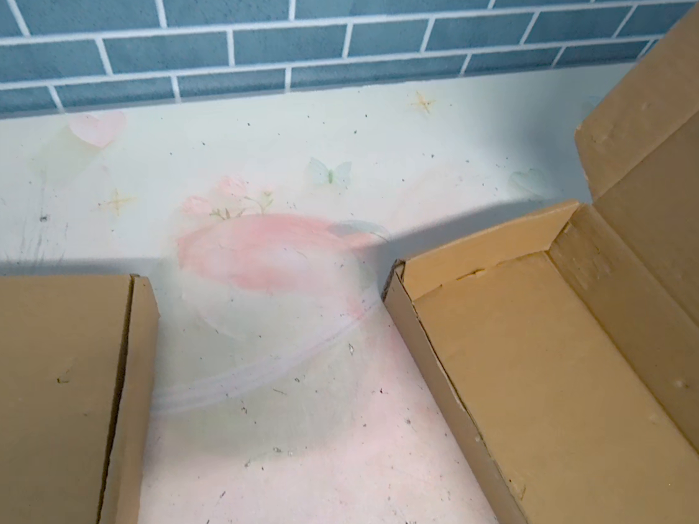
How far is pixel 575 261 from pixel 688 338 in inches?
3.52

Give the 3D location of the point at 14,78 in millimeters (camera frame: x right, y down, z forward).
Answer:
(-338, -172, 394)

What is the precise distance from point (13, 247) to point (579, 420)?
455 mm

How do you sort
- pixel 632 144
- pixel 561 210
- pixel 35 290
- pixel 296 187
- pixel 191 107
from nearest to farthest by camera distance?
pixel 35 290 < pixel 632 144 < pixel 561 210 < pixel 296 187 < pixel 191 107

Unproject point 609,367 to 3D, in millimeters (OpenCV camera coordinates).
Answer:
(196, 78, 348)

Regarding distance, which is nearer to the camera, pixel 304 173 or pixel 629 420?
pixel 629 420

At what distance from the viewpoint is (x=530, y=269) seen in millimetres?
387

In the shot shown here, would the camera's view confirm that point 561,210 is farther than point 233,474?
Yes

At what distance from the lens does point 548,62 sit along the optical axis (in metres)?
0.599

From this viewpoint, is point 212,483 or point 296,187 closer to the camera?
point 212,483

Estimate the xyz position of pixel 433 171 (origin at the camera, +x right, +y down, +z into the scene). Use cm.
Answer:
(7.7, -7.9, 43.6)

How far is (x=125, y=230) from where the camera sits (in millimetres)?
337

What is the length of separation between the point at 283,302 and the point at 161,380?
0.348 feet

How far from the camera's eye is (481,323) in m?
0.347

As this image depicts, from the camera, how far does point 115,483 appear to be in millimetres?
193

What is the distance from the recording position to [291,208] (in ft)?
1.249

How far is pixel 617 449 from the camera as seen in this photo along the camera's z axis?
0.312 m

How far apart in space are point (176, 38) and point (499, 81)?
1.178 ft

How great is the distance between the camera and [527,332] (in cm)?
35.1

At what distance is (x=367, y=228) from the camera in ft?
1.255

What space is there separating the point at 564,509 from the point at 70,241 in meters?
0.411

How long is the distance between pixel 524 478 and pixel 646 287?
15.5 cm

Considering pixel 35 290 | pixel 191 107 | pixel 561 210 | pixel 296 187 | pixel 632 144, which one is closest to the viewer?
pixel 35 290
